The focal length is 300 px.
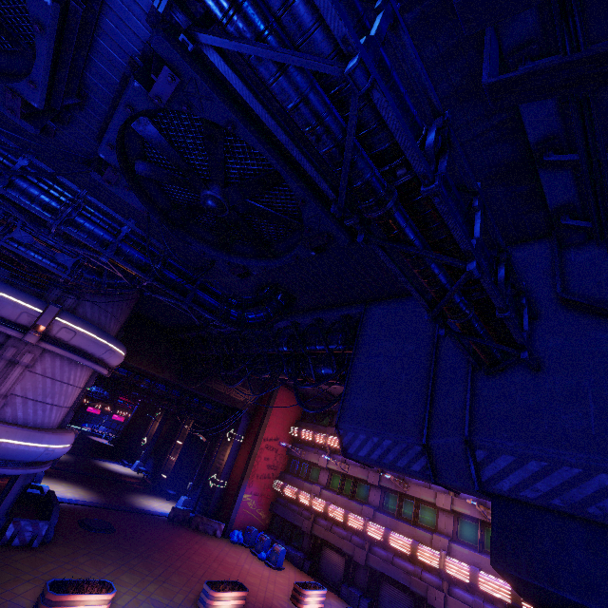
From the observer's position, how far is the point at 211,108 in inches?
203

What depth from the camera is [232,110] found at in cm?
510

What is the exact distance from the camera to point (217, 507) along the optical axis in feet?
84.5

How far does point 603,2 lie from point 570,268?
167 inches

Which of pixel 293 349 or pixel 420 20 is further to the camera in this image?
pixel 293 349

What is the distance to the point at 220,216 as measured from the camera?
7754 millimetres

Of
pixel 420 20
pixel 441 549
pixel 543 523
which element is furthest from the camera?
pixel 441 549

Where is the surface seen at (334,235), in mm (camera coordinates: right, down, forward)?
(709, -1582, 6980)

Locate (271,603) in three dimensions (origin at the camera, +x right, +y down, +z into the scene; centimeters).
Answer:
(-172, 1577, 1599)

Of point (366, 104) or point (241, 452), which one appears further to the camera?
point (241, 452)

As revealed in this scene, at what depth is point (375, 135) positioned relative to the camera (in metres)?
3.15

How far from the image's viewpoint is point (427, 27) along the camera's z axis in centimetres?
437

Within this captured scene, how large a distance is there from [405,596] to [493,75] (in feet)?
82.3

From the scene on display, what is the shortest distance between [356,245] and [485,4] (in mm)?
6362

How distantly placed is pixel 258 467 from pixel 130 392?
511 inches

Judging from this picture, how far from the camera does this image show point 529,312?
589 centimetres

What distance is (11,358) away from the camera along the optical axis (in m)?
12.3

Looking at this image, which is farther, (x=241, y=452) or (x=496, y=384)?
(x=241, y=452)

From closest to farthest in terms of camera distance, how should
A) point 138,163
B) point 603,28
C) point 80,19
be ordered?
point 603,28
point 80,19
point 138,163

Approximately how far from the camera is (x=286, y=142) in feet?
9.95

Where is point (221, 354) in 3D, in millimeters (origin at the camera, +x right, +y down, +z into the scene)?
(-5592, 3459, 20688)

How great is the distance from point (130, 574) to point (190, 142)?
18.7 metres

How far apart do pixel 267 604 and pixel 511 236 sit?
2039 cm
